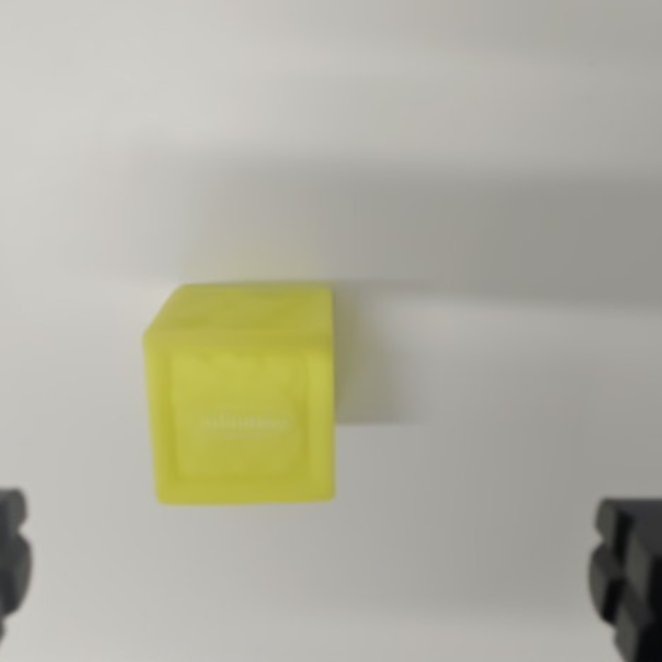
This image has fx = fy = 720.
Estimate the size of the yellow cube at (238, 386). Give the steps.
Actual size ≈ 7.3 cm
Endpoints: (237, 285), (241, 503)
Apparent size = √((241 − 237)² + (503 − 285)²) = 218 px
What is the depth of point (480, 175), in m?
0.24
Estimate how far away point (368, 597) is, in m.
0.28
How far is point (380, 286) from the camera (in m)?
0.25
